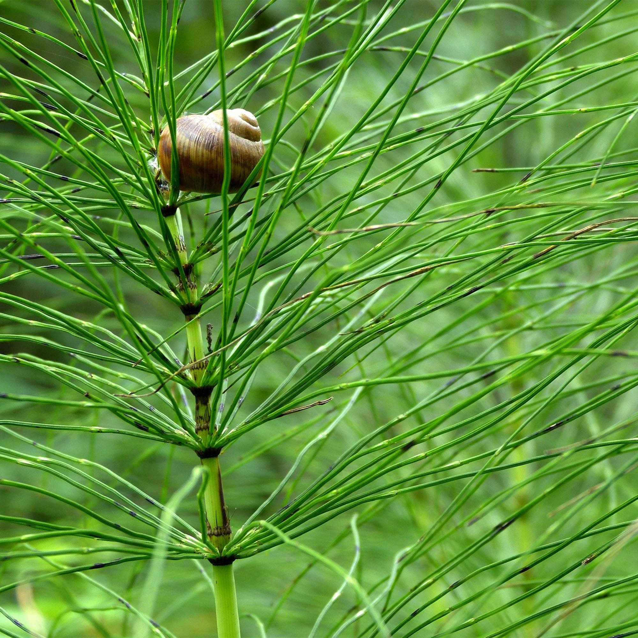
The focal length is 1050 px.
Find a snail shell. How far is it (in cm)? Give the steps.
Position in the image: (211, 150)
Edges: (160, 164), (261, 136)
Span in pixels = √((261 − 160)² + (164 − 136)²) = 105 px
Real span ≈ 3.7 cm
Depth = focal length × real span / span in pixels = 1050 × 3.7 / 105 = 37.0 cm
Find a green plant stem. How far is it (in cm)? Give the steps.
Position in the image: (215, 504)
Edges: (210, 458), (220, 550)
Span in pixels = √((220 − 210)² + (550 − 458)²) = 93 px
Real span ≈ 3.5 cm
Depth = focal length × real span / span in pixels = 1050 × 3.5 / 93 = 39.5 cm
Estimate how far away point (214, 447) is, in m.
0.390
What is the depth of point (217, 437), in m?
0.388
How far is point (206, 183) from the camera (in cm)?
37.4
